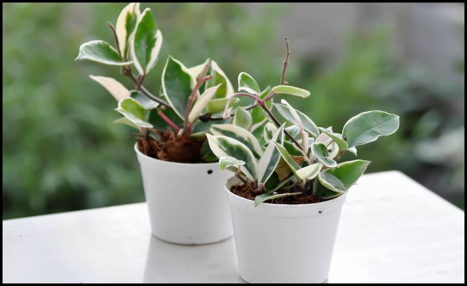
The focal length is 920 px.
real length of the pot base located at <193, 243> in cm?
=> The estimate for the length of the pot base located at <193, 243> is 7.8 centimeters.
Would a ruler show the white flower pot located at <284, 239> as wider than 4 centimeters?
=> yes
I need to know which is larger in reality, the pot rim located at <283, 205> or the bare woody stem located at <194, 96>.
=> By real-world size, the winner out of the pot rim located at <283, 205> and the bare woody stem located at <194, 96> is the pot rim.
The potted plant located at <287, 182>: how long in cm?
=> The overall length of the potted plant located at <287, 182> works out to 21.0 centimeters.
